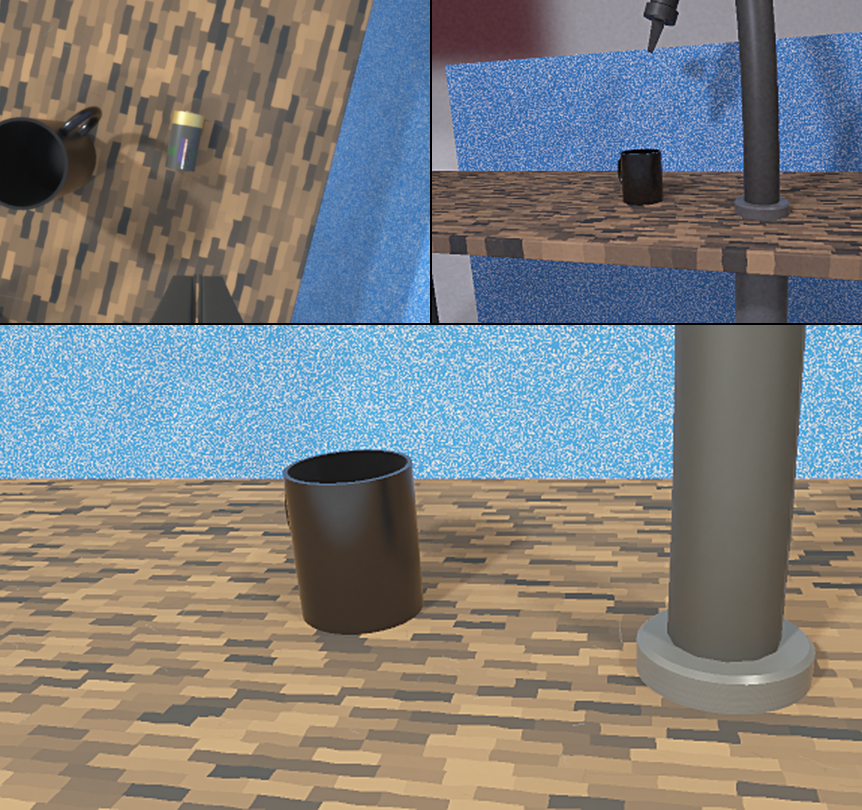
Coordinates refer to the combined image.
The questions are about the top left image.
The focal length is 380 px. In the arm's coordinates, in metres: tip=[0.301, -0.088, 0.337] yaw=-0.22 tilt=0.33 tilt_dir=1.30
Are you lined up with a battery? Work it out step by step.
Battery: pixel (184, 141)
Going straight down, the gripper lands at: (194, 182)
Offset right in the picture ≈ -0.011 m
Offset up in the picture ≈ 0.048 m
Picture right, in the arm's axes = (cos(yaw), sin(yaw)) = (cos(-0.22), sin(-0.22)) = (0.976, -0.218)
Picture up, in the arm's axes = (-sin(yaw), cos(yaw)) = (0.218, 0.976)
Move = offset right × picture right + offset up × picture up = -0.011 × (0.976, -0.218) + 0.048 × (0.218, 0.976) = (0.000, 0.049) m
Target = tip + move = (0.301, -0.088) + (0.000, 0.049) = (0.301, -0.039) m
Distance to move = √(0.000² + 0.049²) = 0.049 m
Lined up (within 0.02 m)? 0.049 ≥ 0.02, so no
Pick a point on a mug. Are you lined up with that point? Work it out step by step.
Mug: pixel (36, 159)
Going straight down, the gripper lands at: (194, 182)
Offset right in the picture ≈ -0.176 m
Offset up in the picture ≈ 0.023 m
Picture right, in the arm's axes = (cos(yaw), sin(yaw)) = (cos(-0.22), sin(-0.22)) = (0.976, -0.218)
Picture up, in the arm's axes = (-sin(yaw), cos(yaw)) = (0.218, 0.976)
Move = offset right × picture right + offset up × picture up = -0.176 × (0.976, -0.218) + 0.023 × (0.218, 0.976) = (-0.167, 0.061) m
Target = tip + move = (0.301, -0.088) + (-0.167, 0.061) = (0.134, -0.027) m
Distance to move = √((-0.167)² + 0.061²) = 0.178 m
Lined up (within 0.02 m)? 0.178 ≥ 0.02, so no
